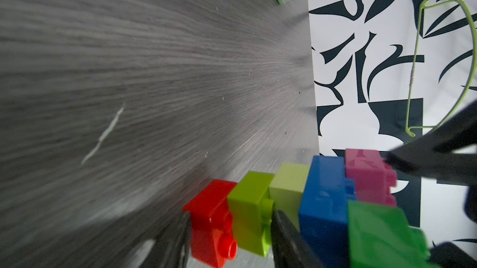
### left shift needed to align gripper with the green square brick seen at x=400, y=258? Answer yes or no.
No.

